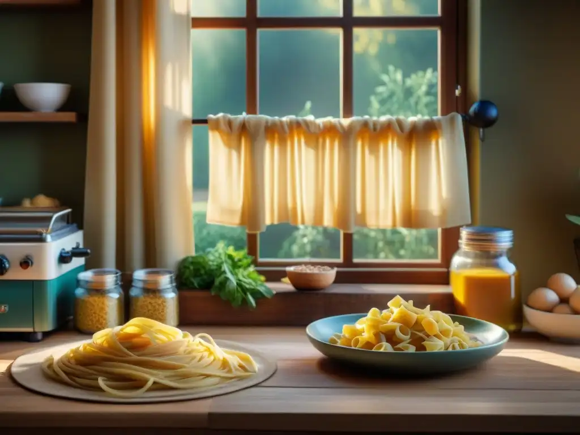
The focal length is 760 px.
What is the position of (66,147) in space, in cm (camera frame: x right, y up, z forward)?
(-78, 25, 267)

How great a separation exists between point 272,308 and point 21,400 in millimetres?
962

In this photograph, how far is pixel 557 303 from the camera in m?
2.23

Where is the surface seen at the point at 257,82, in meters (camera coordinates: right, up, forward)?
(-0.12, 0.48, 2.70)

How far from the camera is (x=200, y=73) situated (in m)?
2.75

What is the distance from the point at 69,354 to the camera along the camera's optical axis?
6.28 feet

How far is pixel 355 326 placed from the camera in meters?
1.98

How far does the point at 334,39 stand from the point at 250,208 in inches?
26.8

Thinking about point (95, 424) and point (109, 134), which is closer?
point (95, 424)

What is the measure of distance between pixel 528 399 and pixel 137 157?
1.46 meters

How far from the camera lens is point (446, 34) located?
266 centimetres

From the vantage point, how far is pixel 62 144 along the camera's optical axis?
2668 mm

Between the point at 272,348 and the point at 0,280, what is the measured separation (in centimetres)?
82

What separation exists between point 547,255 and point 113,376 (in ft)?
4.98

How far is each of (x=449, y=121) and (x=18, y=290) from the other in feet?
4.74

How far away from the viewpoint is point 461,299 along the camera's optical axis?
7.75 ft

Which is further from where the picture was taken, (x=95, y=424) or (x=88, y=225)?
(x=88, y=225)

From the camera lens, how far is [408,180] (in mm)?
2561

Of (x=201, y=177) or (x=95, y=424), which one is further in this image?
(x=201, y=177)

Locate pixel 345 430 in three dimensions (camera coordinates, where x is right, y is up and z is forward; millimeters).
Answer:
(115, -445, 1588)

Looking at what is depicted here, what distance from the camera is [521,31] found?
2.51 meters
